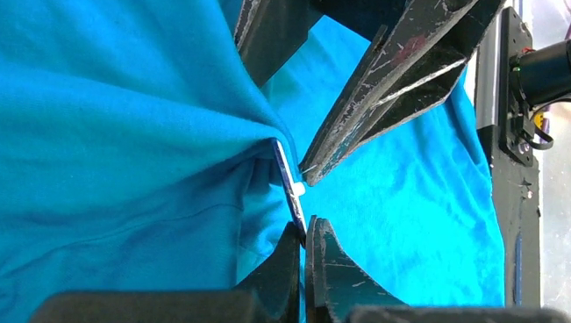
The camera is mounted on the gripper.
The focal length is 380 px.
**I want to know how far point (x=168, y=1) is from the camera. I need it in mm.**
152

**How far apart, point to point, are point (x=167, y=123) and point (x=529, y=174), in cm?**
43.3

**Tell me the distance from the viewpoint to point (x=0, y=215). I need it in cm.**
12.5

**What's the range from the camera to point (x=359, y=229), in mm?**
239

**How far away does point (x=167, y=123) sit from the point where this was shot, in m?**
0.127

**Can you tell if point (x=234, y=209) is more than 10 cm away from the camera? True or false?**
True

